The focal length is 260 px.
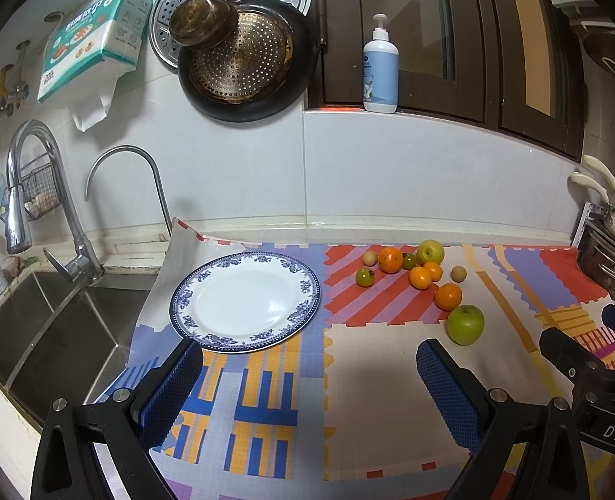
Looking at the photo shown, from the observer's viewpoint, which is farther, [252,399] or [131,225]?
[131,225]

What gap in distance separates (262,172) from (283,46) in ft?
0.715

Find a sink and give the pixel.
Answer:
(43,331)

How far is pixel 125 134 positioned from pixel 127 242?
24.5cm

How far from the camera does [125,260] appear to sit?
1.579ft

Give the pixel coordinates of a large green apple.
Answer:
[465,324]

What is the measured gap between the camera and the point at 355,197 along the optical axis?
44.3 centimetres

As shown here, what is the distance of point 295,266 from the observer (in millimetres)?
411

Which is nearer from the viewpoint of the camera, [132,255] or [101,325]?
[101,325]

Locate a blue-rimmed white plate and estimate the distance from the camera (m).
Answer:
(245,303), 0.352 m

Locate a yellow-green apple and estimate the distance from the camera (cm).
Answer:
(430, 251), 39.4 cm

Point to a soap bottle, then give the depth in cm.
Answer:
(380, 71), 33.4 cm

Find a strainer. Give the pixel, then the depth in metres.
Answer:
(245, 52), 0.286 metres

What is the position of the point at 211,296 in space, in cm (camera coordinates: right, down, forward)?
(-14.3, 6.8, 36.2)

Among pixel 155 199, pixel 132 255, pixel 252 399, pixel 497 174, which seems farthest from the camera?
pixel 132 255

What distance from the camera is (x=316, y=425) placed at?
0.656ft

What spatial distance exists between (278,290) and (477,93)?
1.780ft

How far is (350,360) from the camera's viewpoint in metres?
0.265

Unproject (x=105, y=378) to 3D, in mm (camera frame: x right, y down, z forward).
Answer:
(-293, 178, 254)

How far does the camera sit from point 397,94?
0.363 meters

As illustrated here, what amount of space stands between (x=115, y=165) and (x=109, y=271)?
9.33 inches

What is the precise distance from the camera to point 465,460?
0.144 m

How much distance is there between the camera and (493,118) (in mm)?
390
